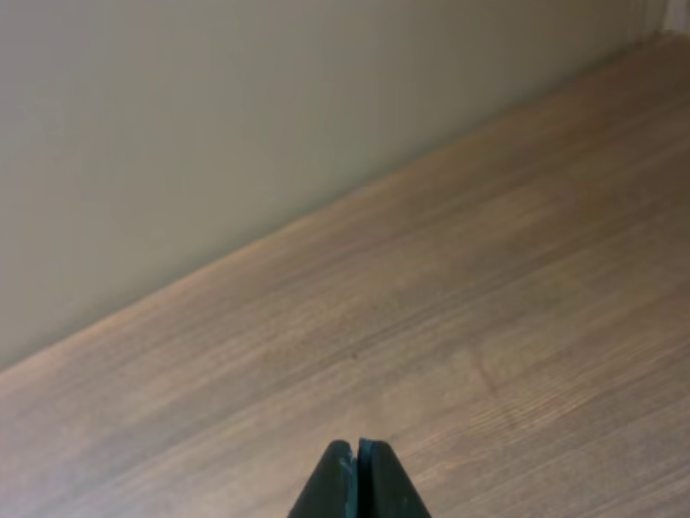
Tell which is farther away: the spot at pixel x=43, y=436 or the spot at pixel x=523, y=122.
spot at pixel x=523, y=122
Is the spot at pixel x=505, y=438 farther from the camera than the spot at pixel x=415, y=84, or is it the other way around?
spot at pixel x=415, y=84
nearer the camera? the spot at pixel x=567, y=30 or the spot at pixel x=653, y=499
spot at pixel x=653, y=499
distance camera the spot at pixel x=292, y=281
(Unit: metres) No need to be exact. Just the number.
0.63
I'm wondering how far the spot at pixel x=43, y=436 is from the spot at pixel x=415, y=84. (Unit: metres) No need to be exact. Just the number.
0.59
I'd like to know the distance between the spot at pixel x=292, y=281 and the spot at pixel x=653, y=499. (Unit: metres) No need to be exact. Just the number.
0.41
